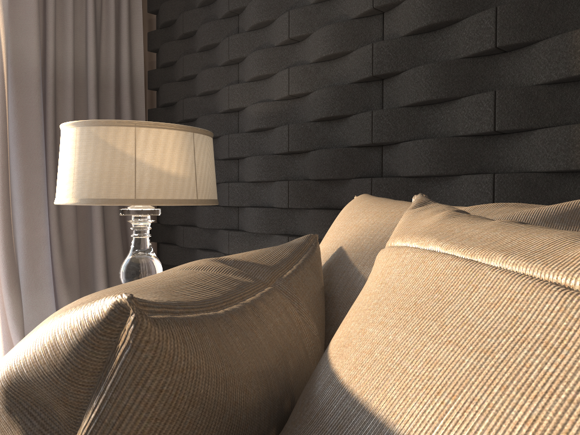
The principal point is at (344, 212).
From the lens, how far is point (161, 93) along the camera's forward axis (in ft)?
8.19

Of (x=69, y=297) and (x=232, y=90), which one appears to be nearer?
(x=232, y=90)

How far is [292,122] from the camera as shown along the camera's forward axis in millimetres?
1813

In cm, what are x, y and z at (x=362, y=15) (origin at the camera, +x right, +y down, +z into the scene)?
(5, -60, 153)

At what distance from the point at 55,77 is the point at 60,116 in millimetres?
184

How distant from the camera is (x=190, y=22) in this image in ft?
7.49

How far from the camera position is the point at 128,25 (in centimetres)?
261

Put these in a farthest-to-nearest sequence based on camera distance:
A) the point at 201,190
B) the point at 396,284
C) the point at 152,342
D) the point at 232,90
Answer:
the point at 232,90
the point at 201,190
the point at 396,284
the point at 152,342

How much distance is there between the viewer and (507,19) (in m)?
1.17

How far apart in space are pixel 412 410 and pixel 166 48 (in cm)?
255

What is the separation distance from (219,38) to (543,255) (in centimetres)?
209

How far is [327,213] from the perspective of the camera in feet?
5.32

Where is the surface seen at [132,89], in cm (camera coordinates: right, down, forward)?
(-112, -65, 264)

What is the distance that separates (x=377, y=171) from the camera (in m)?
1.52

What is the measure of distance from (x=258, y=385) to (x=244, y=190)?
5.69 ft

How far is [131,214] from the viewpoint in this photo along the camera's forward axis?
1.48m

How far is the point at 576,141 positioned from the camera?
1.06 meters

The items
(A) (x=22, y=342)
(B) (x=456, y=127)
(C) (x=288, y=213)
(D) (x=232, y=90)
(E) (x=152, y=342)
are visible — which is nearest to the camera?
(E) (x=152, y=342)

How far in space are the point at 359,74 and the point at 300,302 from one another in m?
1.11

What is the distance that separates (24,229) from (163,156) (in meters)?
1.30

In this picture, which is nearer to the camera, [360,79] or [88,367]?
[88,367]

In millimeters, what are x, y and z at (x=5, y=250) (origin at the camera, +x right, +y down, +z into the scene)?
(-1427, 158, 2099)

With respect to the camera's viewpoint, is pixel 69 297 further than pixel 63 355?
Yes
